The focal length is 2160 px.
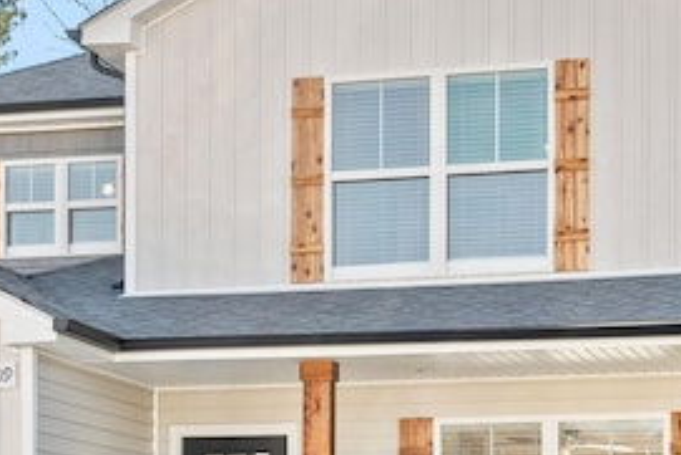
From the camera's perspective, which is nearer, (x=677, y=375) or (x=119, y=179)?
(x=677, y=375)

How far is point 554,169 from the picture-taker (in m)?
15.8

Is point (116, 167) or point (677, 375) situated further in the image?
point (116, 167)

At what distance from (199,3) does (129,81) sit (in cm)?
82

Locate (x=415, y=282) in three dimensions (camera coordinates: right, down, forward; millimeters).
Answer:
(553, 407, 15953)

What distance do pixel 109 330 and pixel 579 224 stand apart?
11.4 ft

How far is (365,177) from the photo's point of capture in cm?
1614

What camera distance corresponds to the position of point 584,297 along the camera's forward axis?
15.2 m

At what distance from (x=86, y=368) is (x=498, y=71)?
3727mm

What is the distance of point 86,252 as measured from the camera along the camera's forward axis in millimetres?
18179

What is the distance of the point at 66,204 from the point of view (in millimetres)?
18326

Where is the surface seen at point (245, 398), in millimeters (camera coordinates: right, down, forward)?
(-728, 1306, 16477)

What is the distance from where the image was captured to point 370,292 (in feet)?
52.1

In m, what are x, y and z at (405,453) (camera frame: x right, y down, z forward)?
(0.48, 1.65, 15.79)

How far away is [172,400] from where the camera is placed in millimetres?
16631

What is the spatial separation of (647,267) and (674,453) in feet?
4.41

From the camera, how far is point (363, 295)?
52.0ft

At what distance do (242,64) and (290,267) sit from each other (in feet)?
5.37

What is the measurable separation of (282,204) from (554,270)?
2.12 m

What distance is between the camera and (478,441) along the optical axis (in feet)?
51.8
